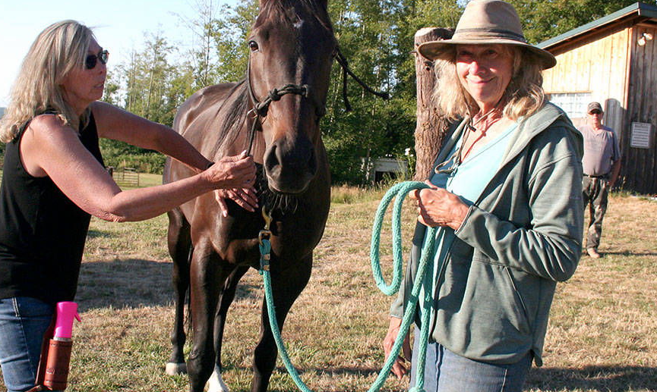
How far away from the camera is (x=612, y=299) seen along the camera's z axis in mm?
6250

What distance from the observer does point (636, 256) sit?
27.2 ft

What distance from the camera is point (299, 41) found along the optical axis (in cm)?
238

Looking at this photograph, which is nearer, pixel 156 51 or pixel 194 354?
pixel 194 354

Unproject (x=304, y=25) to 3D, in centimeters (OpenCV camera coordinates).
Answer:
(-11, -74, 241)

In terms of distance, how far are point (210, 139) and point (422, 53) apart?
1828 millimetres

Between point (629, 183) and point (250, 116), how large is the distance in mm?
12984

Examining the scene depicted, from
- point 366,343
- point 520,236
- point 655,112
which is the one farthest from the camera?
point 655,112

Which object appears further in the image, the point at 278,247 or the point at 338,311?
the point at 338,311

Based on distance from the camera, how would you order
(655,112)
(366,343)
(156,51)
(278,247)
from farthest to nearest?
(156,51), (655,112), (366,343), (278,247)

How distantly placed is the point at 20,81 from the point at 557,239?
1.84m

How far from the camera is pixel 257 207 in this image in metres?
2.69

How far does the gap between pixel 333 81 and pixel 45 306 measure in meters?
21.6

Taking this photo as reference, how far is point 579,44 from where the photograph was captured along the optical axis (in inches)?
588

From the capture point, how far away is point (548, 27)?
2678 centimetres

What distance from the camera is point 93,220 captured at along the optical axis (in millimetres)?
12124

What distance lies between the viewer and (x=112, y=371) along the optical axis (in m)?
3.97

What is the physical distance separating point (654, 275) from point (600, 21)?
838cm

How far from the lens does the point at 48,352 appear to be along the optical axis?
1.91 meters

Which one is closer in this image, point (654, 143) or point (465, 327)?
point (465, 327)

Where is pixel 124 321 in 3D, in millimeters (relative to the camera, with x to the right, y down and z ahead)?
(-1853, 1143, 5086)

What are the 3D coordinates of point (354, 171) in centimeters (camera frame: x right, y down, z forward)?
(124, -121, 2775)

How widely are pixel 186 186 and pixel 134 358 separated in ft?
9.76
